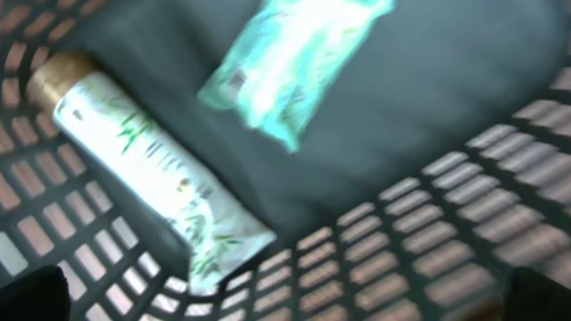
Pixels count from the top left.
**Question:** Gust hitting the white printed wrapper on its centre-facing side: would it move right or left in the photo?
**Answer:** left

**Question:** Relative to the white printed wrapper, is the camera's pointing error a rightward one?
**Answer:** yes

